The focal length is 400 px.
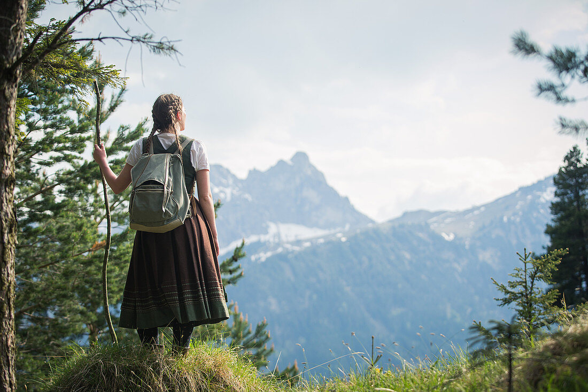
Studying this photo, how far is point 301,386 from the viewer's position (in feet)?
11.1

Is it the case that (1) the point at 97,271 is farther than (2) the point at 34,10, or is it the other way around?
(1) the point at 97,271

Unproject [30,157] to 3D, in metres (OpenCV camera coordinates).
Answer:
(-5.22, -0.76, 7.99)

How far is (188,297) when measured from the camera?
2.85 metres

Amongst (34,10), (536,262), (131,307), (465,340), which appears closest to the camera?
(465,340)

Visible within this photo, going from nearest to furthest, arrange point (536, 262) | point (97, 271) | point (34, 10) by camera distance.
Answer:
point (536, 262) < point (34, 10) < point (97, 271)

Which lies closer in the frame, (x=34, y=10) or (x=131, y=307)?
(x=131, y=307)

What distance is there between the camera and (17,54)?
248 cm

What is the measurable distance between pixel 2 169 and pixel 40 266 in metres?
6.84

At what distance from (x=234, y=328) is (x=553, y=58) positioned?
9.06 meters

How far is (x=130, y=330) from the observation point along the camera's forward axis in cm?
1040

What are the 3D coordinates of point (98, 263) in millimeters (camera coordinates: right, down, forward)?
(-4291, 1491, 8859)

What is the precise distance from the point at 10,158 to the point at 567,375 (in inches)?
126

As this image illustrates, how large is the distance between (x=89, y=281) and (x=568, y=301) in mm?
19275

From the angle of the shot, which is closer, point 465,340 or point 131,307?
point 465,340

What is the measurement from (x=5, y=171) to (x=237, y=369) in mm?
2084

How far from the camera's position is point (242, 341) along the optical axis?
32.2 ft

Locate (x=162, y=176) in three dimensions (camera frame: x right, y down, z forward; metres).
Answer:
(-0.91, -0.13, 2.81)

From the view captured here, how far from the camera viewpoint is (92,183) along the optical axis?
8.85 m

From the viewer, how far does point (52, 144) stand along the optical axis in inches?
324

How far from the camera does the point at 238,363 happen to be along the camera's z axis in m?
3.21

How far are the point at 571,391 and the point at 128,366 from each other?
2.64 meters

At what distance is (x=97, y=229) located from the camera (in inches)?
350
